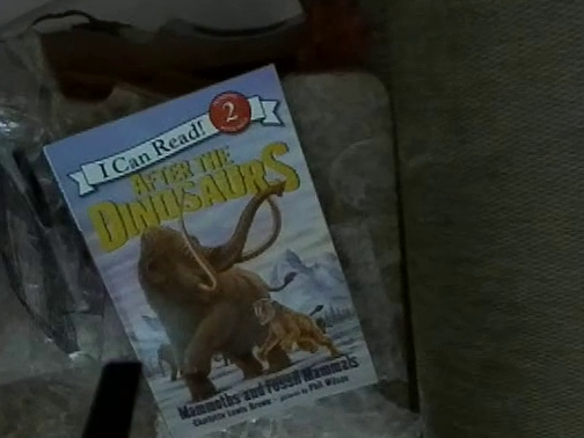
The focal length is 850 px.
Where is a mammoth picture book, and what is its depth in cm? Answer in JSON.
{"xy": [183, 179], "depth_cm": 54.5}
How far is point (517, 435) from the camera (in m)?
0.484
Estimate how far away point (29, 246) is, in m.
0.568
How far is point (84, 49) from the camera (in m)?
0.688
